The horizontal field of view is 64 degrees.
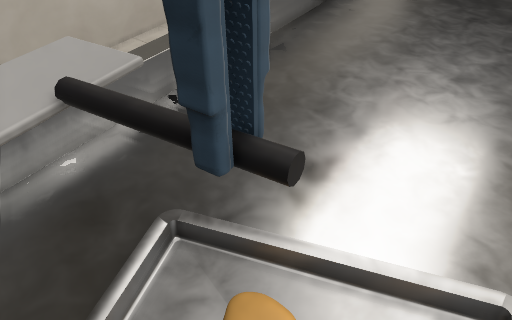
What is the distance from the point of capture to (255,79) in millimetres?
188

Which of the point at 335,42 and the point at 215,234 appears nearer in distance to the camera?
the point at 215,234

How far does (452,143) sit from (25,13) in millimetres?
2754

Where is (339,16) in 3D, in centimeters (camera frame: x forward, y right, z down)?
(124.6, 25.5, -43.9)

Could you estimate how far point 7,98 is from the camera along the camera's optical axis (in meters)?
0.266

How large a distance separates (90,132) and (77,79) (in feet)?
1.803

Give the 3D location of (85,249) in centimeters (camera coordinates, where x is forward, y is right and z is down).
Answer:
(58.6, -24.5, 12.9)

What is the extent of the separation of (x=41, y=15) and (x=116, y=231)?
2.626m

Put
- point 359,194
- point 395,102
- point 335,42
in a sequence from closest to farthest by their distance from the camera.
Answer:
1. point 359,194
2. point 395,102
3. point 335,42

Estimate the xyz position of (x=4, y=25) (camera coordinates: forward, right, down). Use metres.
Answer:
(2.530, -1.561, -0.835)

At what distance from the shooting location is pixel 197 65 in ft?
0.504

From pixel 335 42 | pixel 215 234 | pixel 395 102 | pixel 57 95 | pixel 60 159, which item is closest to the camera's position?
pixel 57 95

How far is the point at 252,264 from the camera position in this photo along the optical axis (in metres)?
0.560

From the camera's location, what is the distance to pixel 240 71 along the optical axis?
0.616 ft

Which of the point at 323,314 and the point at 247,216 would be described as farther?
the point at 247,216

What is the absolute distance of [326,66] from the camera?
100.1 cm

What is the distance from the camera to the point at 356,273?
1.698ft

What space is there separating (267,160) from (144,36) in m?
3.468

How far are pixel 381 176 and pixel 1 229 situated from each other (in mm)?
610

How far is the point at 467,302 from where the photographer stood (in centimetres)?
48.4

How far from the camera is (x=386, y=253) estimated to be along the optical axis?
576 mm

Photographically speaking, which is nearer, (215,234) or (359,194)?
(215,234)

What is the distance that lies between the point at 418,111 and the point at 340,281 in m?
0.465
